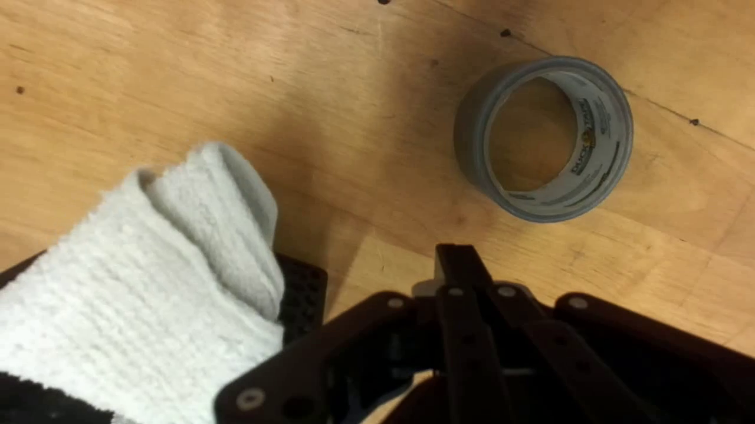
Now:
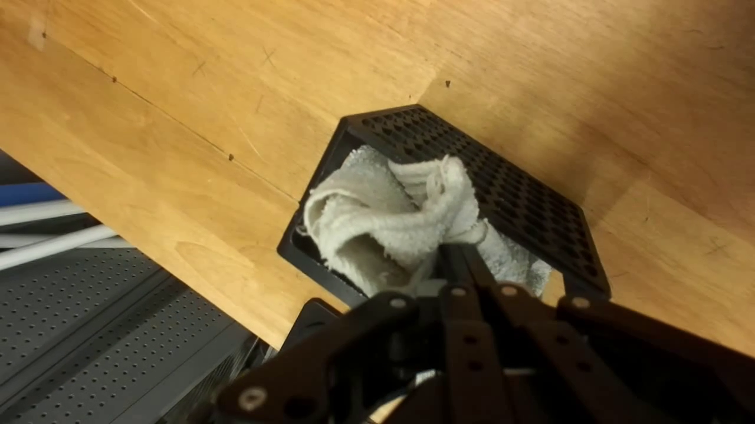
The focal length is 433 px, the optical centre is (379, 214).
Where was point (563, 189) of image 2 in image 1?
[306, 257]
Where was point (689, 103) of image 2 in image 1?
[384, 165]
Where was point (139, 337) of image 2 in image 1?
out of view
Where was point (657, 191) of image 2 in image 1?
[383, 242]
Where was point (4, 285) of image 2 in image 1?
out of view
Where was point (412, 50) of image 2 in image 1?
[113, 150]
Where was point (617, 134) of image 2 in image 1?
[337, 200]
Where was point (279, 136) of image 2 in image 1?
out of view
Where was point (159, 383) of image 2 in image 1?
out of view
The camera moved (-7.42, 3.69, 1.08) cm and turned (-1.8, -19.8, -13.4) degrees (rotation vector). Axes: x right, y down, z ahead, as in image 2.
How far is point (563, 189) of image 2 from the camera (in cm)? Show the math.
In image 1: (306, 257)
Lens distortion: small
With the camera's turn undone = (306, 257) rotated by (1.8, 19.8, 13.4) degrees = (449, 243)
Shift in x = 449 - 563 = -114 px
Pixels from centre = 449 - 379 = 70 px
Depth = (focal length · move right - pixels from centre · move ahead) / shift = (433 · (-7.42) - 70 · 1.08) / (-114) = (-3212.86 - 75.6) / (-114) = -3288.46 / (-114) = 28.8 cm
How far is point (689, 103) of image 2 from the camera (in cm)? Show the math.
In image 1: (384, 165)
Lens distortion: small
With the camera's turn undone = (384, 165) rotated by (1.8, 19.8, 13.4) degrees = (554, 168)
Shift in x = 554 - 689 = -135 px
Pixels from centre = 554 - 379 = 175 px
Depth = (focal length · move right - pixels from centre · move ahead) / shift = (433 · (-7.42) - 175 · 1.08) / (-135) = (-3212.86 - 189) / (-135) = -3401.86 / (-135) = 25.2 cm
